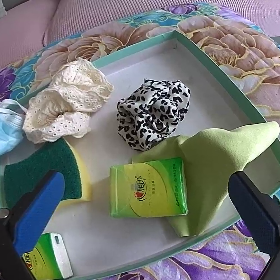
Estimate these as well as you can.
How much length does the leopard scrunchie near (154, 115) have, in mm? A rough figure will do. 84 millimetres
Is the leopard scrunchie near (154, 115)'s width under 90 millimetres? yes
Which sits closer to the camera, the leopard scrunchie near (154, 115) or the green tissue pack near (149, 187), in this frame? the green tissue pack
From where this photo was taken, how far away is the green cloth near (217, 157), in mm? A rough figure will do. 134 millimetres
